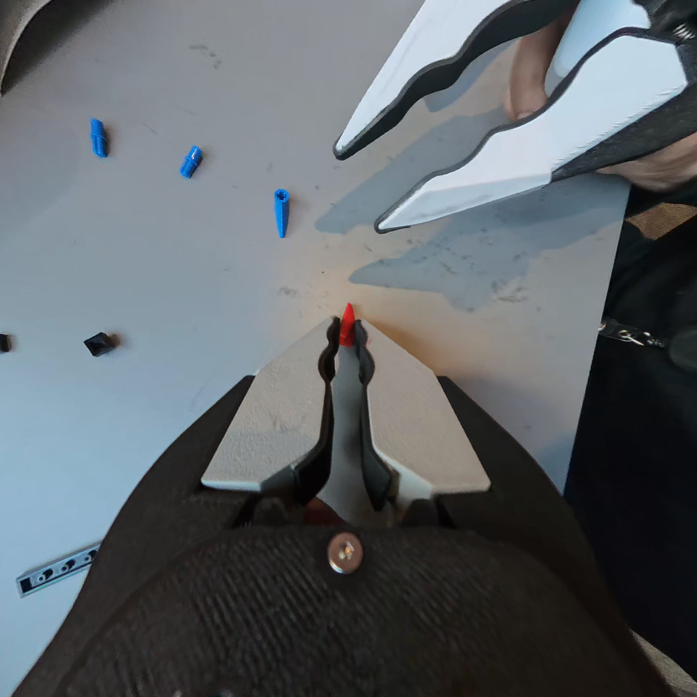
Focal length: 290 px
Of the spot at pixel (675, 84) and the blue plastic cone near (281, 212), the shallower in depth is the spot at pixel (675, 84).
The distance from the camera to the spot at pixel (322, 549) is 2 inches.
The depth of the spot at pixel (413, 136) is 7 inches.
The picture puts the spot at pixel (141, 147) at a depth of 6 inches.
